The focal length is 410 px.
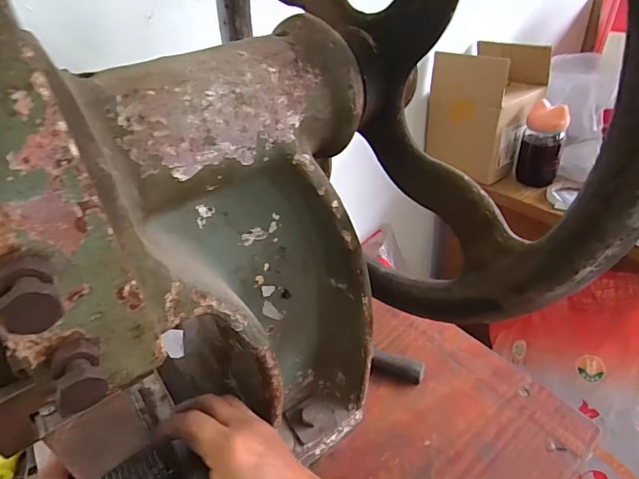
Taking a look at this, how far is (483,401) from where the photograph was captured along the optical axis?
0.43 m

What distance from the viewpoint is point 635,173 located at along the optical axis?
0.19 metres

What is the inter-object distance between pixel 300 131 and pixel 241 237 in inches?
3.70

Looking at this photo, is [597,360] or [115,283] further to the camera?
[597,360]

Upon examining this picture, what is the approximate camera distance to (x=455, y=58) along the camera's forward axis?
0.74 meters

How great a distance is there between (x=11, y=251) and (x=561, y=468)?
0.45 meters

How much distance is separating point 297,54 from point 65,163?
0.526 ft

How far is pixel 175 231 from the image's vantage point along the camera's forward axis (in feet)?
0.87

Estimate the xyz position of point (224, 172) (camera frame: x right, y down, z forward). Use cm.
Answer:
(-5.5, -3.9, 24.2)

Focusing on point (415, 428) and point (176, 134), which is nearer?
point (176, 134)

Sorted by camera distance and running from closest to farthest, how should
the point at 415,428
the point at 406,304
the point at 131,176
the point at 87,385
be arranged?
the point at 87,385 → the point at 131,176 → the point at 406,304 → the point at 415,428

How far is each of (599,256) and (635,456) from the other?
0.65 m

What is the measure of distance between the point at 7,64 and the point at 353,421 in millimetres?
394

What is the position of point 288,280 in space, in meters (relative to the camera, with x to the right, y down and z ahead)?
(-0.026, 0.036, 0.358)

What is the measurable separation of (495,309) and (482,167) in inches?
21.37

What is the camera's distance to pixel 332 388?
430mm

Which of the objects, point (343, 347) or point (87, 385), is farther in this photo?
point (343, 347)

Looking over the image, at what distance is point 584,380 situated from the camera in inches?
28.32

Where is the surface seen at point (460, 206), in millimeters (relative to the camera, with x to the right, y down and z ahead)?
(99, -23, 292)

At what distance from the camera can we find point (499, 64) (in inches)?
26.90

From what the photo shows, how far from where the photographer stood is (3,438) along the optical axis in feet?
0.72

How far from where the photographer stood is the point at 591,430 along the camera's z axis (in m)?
0.40

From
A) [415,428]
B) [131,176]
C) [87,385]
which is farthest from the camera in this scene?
[415,428]
